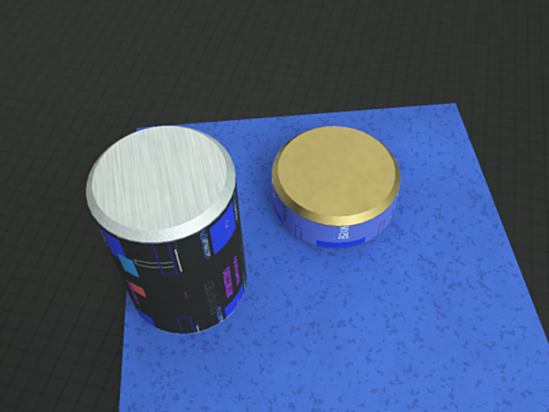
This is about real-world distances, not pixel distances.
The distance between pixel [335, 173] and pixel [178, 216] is 0.142 m.
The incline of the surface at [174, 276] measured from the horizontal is 90 deg.
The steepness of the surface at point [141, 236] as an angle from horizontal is 45 deg.
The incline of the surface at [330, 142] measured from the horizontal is 0 deg.
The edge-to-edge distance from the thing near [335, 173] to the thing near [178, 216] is 0.036 m.
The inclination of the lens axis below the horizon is 54 deg.
